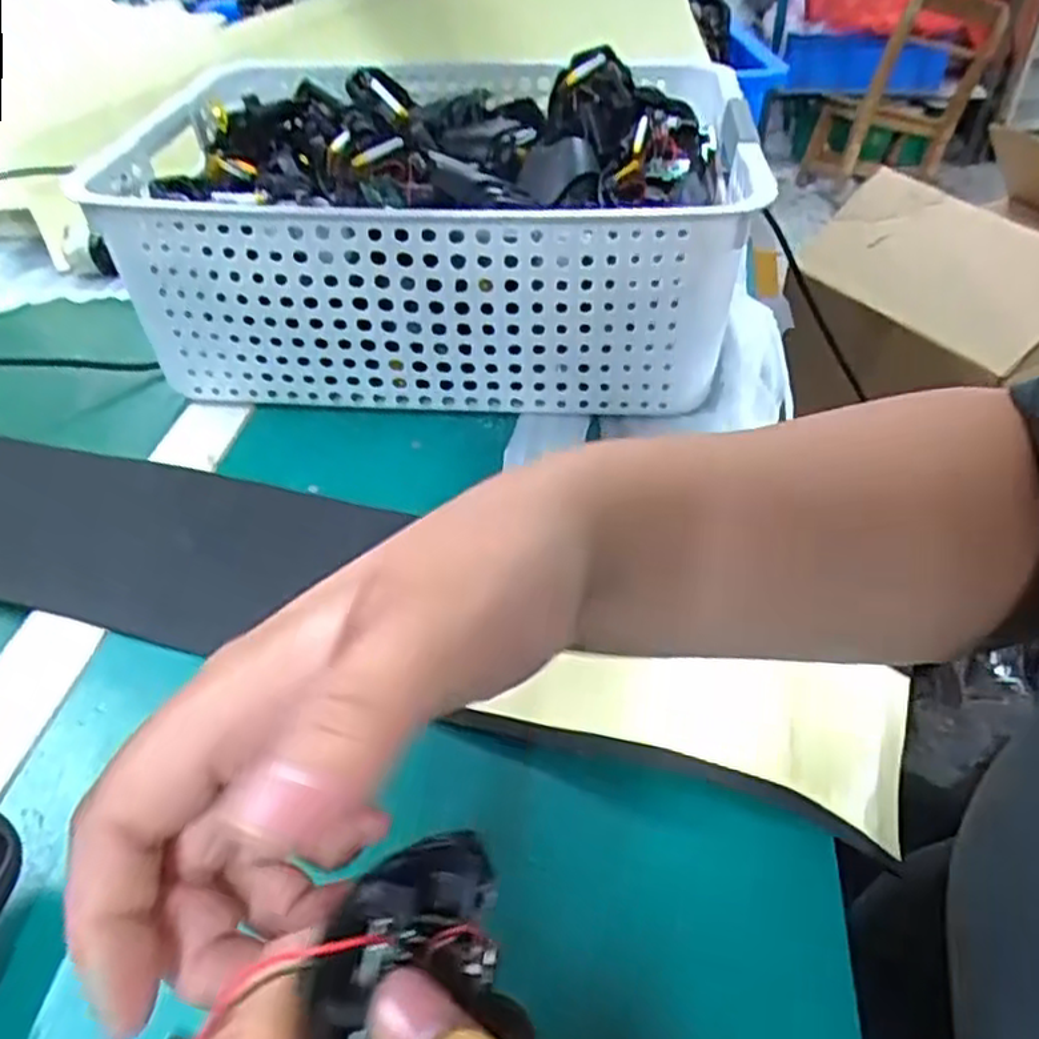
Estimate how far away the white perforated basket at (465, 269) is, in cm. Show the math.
Edges: (66, 193), (778, 193)
Physical span ≈ 44.6 cm
Apparent span = 778 − 66 = 712 px
Focal length ≈ 860 px
Depth = focal length × physical span / apparent span = 860 × 44.6 / 712 = 53.9 cm
